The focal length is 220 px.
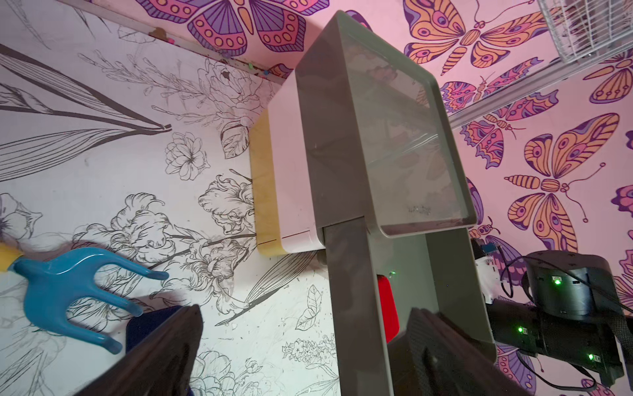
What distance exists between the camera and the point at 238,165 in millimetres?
347

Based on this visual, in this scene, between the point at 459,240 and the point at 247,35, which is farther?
the point at 247,35

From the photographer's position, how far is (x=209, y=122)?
33.8 centimetres

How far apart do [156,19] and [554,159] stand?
0.90m

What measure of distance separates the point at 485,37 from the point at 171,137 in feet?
2.03

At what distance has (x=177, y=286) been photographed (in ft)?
0.87

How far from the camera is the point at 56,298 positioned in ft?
0.67

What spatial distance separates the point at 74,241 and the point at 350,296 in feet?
0.91

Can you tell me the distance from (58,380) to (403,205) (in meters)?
0.34

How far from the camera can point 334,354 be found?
0.36 meters

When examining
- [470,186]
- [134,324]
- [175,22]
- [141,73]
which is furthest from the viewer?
[470,186]

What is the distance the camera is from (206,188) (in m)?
0.31

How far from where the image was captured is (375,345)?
0.16 m

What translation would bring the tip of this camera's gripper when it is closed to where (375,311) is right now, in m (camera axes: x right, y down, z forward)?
(0.050, 0.030, 0.067)

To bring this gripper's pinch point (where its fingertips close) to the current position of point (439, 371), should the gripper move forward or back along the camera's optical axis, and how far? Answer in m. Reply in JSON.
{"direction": "back", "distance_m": 0.018}

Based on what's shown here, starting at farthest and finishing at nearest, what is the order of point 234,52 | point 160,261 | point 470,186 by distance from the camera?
point 470,186 → point 234,52 → point 160,261

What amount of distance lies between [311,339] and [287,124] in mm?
300

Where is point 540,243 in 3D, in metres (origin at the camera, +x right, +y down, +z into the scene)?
(0.615, 0.121, 0.581)

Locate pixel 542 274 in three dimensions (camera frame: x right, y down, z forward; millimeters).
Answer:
(285, 90, 267)

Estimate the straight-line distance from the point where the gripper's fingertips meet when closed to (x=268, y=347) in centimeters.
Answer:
26.1

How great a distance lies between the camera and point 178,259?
27.2 centimetres

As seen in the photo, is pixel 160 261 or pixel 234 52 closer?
pixel 160 261

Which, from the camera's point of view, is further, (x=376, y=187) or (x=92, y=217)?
(x=92, y=217)

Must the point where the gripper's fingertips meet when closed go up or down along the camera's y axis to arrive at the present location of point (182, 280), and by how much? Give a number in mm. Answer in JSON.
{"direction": "down", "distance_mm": 48}

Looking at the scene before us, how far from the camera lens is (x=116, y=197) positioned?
25.3 centimetres

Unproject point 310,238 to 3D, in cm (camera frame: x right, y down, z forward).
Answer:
(0.4, 4.3, 22.6)

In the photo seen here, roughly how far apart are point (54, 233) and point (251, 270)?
0.21 metres
